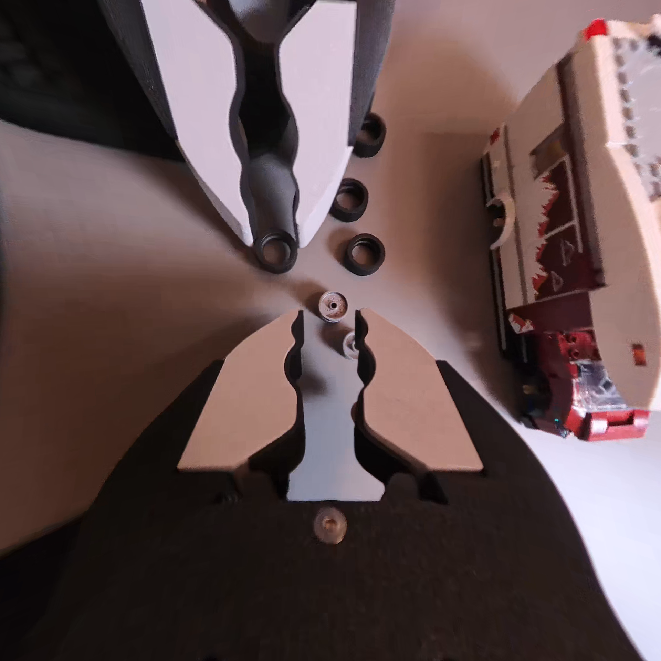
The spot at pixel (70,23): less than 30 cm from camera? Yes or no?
yes
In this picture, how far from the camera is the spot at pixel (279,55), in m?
roughly 0.098 m
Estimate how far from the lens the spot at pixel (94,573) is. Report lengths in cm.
roughly 4.7 cm
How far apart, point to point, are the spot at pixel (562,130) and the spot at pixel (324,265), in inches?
roughly 5.2 in
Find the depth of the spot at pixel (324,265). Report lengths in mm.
roughly 170 mm
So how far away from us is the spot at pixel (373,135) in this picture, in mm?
roughly 181 mm
